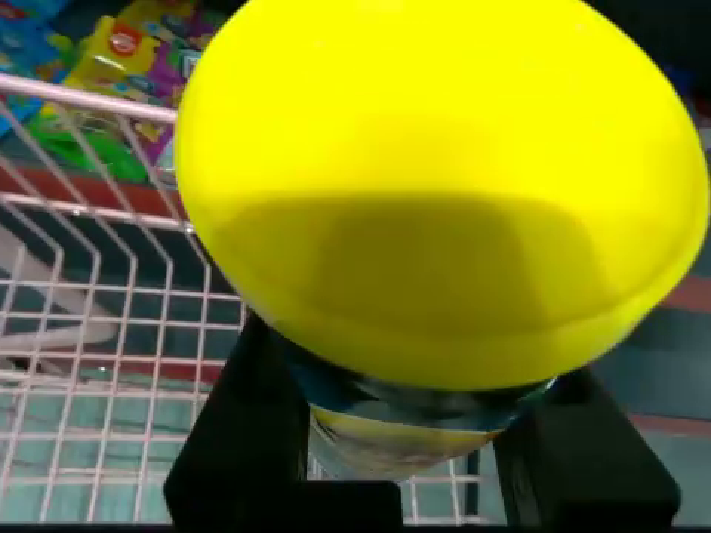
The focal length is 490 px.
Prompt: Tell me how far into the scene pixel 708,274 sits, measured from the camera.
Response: 0.494 metres

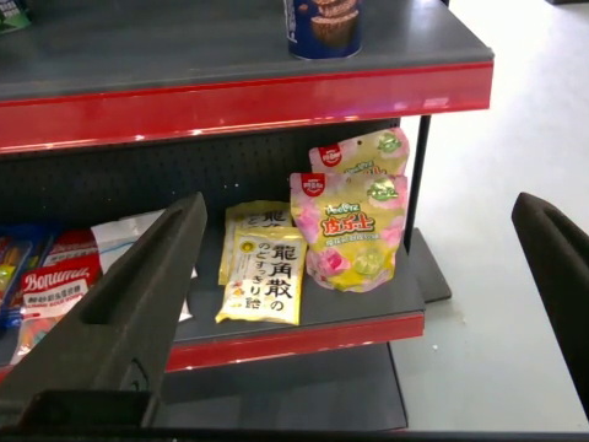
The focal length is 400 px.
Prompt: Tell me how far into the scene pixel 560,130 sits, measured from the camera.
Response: 1.743 metres

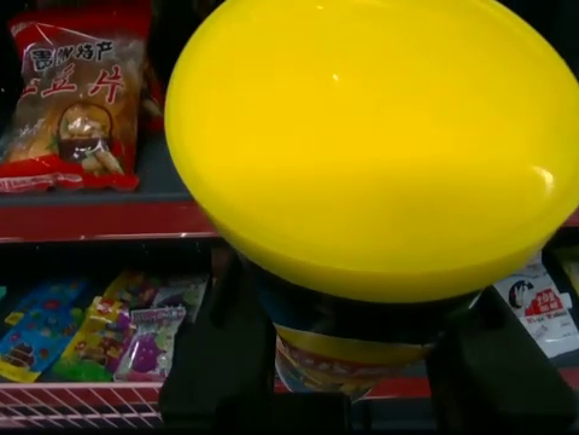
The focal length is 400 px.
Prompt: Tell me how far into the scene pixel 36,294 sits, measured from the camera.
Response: 0.876 metres

